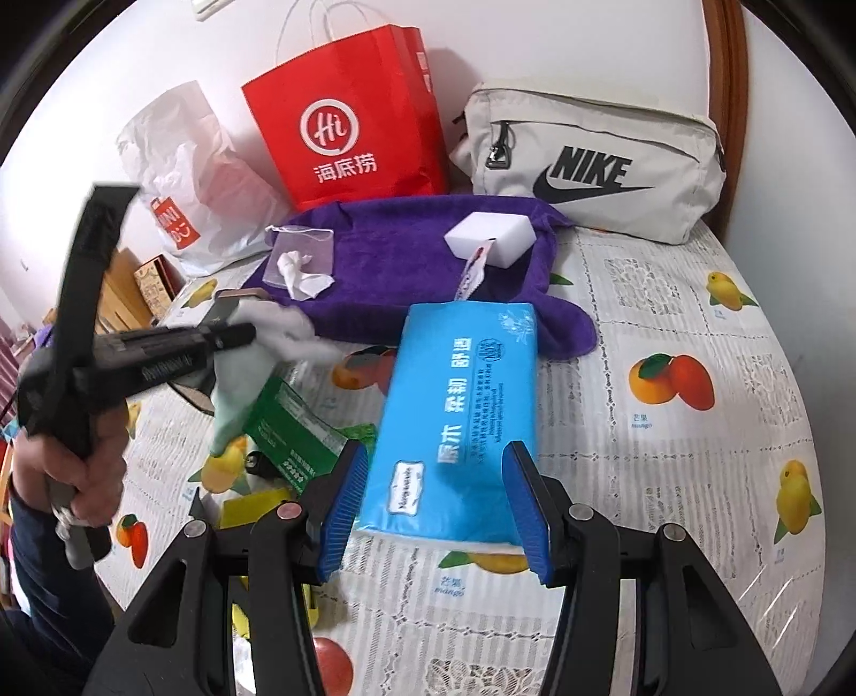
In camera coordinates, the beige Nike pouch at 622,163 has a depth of 27.1 cm.
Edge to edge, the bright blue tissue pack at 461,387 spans 8.4 cm.
